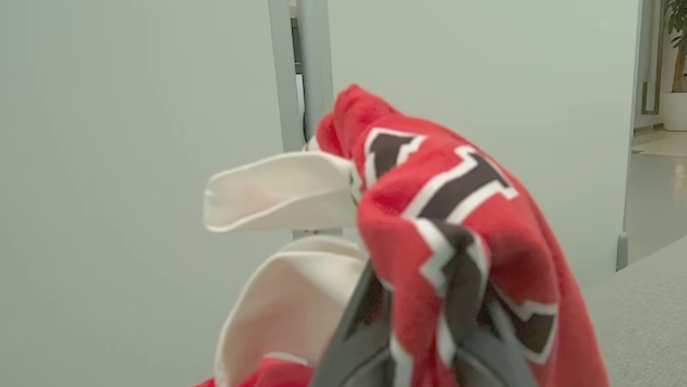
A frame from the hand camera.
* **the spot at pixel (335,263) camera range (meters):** 0.102
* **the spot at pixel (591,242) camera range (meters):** 1.247
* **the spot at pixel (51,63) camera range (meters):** 0.531
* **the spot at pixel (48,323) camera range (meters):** 0.548
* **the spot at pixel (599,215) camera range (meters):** 1.252
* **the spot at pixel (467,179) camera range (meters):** 0.083
